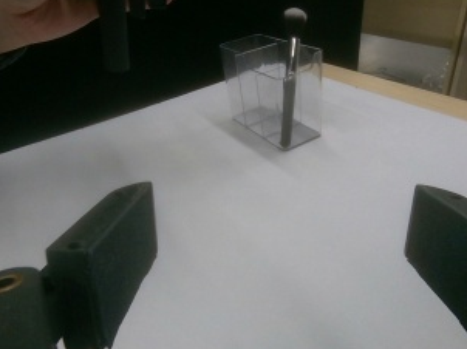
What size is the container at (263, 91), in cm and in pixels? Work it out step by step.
Real size ≈ 13.3 cm
Opposite edges: (269, 141), (271, 37)
Apparent size = √((271 - 269)² + (141 - 37)²) = 104 px
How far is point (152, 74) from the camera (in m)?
0.97
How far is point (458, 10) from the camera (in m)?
1.42
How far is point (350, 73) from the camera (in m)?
0.61
